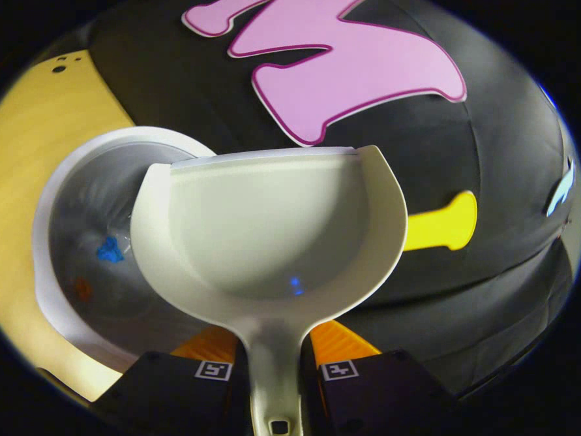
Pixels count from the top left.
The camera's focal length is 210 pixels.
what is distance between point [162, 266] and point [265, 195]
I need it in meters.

Looks like 0.099 meters.

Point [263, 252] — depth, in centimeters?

15.5 centimeters from the camera.

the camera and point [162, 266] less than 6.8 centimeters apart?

No

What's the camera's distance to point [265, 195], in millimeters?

Close to 163 millimeters.

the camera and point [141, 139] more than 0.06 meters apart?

Yes

